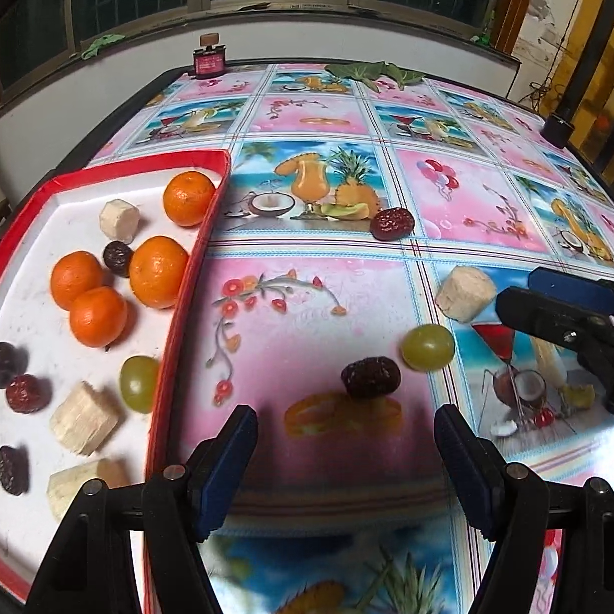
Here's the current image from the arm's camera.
Q1. Is the measured width of the green grape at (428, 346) above 3.9 centimetres?
A1. No

Q2. Which way does the dark red date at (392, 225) have to go in the picture to reach the green grape? Up or down?
A2. Down

